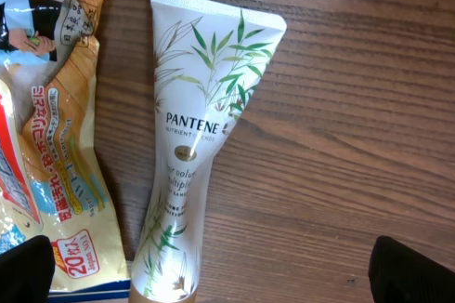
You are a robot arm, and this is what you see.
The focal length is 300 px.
Should the gripper go up or down in the onboard camera view so it's aimed squarely at the packet at (4, 43)?
A) down
B) up
B
For alignment with the tube, how should the TCP move across and up or down in its own frame?
A) right by 0.006 m; down by 0.053 m
B) right by 0.006 m; up by 0.053 m
B
What's the along-axis gap between the gripper tips and the packet at (4, 43)?
A) 0.075 m
B) 0.042 m
C) 0.237 m
D) 0.133 m
A
How far must you still advance to be level with the tube?
A) 0.055 m
B) 0.103 m
C) 0.029 m
B
State whether the packet at (4, 43) appears left or right of the gripper.
A) right
B) left
B
